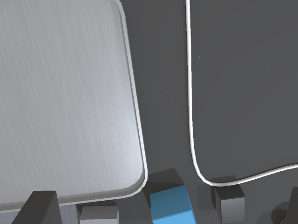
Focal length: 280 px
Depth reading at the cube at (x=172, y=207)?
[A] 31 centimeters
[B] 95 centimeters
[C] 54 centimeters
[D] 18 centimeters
[A] 31 centimeters
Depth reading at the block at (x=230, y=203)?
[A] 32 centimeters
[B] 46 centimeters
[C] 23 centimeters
[A] 32 centimeters
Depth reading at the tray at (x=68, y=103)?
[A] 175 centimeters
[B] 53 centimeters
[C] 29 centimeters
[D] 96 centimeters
[C] 29 centimeters
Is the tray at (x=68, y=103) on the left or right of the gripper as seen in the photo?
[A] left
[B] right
[A] left
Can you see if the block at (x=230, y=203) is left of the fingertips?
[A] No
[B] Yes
[A] No
